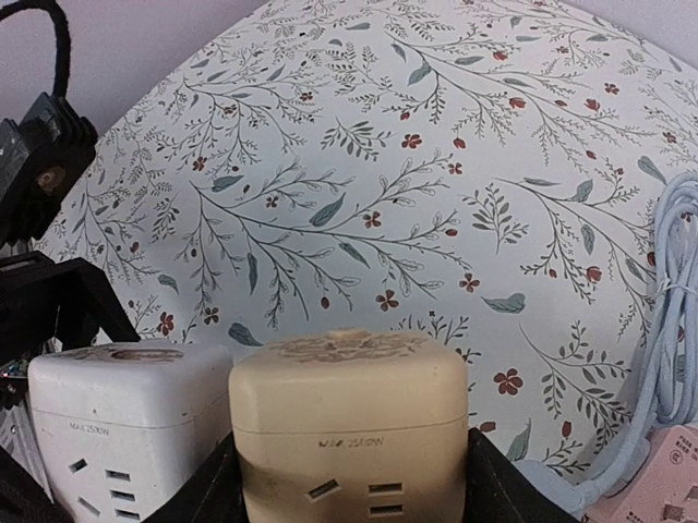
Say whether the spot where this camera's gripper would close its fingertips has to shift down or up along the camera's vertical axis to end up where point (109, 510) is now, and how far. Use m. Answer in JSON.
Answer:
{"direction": "down", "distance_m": 0.018}

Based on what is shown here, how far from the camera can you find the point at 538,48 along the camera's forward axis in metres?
0.313

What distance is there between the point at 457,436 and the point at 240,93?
1.345 ft

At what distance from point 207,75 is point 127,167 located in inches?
6.20

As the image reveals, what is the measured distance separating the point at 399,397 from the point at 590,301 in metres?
0.196

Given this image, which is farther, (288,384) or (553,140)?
(553,140)

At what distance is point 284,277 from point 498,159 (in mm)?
186

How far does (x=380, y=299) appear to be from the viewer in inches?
9.54

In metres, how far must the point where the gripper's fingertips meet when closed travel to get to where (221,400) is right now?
0.044

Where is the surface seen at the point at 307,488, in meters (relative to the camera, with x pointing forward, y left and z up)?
(0.073, 0.010, -0.052)

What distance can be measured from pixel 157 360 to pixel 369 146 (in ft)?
0.818

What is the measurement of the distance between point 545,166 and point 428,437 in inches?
9.86

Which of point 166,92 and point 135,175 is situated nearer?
point 135,175

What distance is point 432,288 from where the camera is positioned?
0.778 ft

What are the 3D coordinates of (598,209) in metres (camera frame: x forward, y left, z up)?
(0.229, -0.181, 0.037)

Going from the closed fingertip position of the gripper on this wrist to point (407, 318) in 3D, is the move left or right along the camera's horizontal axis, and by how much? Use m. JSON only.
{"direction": "right", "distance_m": 0.035}

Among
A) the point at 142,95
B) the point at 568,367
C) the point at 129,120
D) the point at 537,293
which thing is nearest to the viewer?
the point at 568,367

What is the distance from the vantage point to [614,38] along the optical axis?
30.1 centimetres

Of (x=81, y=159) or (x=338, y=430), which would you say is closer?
(x=338, y=430)

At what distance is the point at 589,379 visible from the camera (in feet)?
0.613

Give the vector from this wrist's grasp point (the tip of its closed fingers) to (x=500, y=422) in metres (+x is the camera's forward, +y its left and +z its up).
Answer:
(0.099, -0.086, -0.042)

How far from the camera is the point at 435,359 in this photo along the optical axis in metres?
0.078

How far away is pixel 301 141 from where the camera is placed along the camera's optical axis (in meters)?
0.321

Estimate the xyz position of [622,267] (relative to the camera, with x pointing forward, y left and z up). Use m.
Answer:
(0.208, -0.186, -0.005)

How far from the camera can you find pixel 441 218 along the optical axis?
0.842 feet

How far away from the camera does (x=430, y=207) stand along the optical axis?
26.2cm

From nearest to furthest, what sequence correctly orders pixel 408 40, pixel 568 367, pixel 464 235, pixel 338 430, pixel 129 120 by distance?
1. pixel 338 430
2. pixel 568 367
3. pixel 464 235
4. pixel 408 40
5. pixel 129 120
